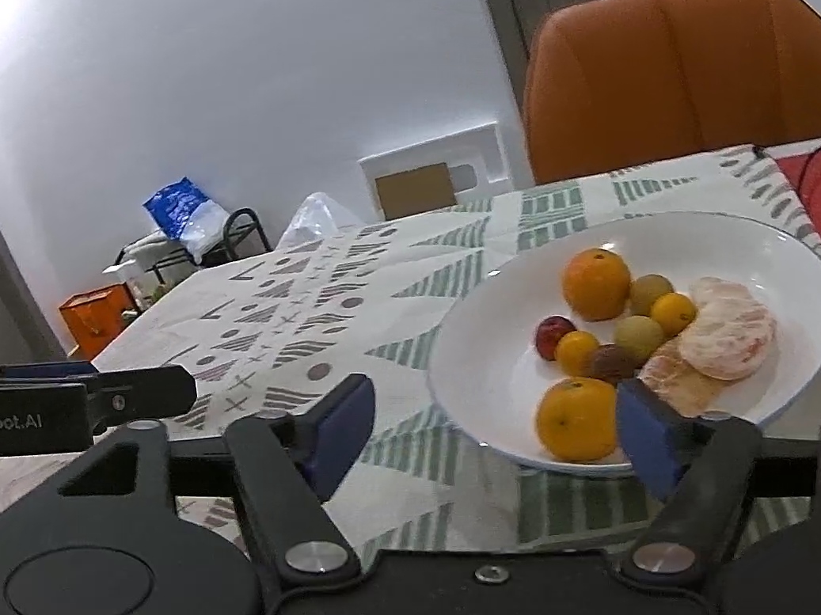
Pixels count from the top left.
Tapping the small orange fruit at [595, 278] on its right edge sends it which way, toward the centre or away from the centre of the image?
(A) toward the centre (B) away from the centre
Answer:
(A) toward the centre
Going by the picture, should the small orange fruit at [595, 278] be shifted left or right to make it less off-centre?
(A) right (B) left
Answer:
(B) left
